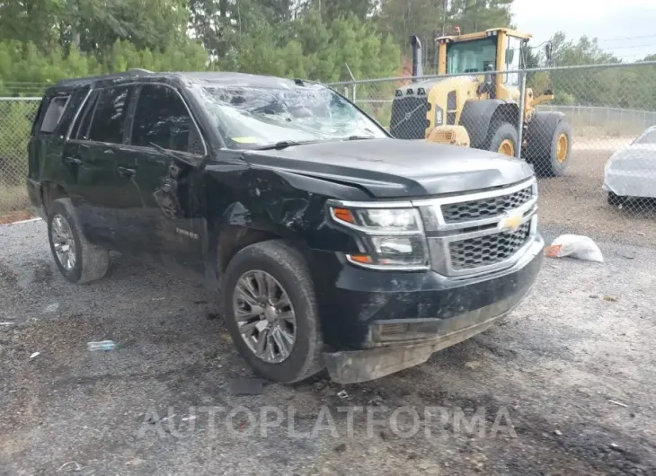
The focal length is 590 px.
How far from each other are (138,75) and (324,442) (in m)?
3.27

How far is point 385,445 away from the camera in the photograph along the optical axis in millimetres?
3053

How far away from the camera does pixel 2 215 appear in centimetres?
994

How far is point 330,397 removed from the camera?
3.56 m

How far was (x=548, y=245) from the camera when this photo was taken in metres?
7.03

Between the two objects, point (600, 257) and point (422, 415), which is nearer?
point (422, 415)

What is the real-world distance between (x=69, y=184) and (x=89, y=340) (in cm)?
168

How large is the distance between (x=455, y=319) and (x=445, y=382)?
2.29 ft

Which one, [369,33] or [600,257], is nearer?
[600,257]

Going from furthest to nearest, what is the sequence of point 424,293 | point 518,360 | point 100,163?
point 100,163 > point 518,360 > point 424,293

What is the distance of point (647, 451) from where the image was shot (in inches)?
115

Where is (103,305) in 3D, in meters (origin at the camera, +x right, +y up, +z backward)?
(-2.00, -0.60, -5.27)

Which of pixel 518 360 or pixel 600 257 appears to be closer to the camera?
pixel 518 360

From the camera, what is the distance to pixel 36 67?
12.7 metres

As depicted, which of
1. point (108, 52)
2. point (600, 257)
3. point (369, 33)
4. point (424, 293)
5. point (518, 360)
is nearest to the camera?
point (424, 293)

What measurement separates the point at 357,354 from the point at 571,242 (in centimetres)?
425

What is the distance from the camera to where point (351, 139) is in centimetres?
449

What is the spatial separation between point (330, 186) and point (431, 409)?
1.40 metres

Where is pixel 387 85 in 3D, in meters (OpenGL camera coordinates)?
(2.43, 6.20, -24.12)

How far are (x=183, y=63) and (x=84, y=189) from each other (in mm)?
12520

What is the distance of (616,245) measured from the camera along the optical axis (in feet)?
23.6

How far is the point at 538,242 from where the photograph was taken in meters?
4.02

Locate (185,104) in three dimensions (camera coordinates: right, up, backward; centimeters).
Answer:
(-100, 94, -416)
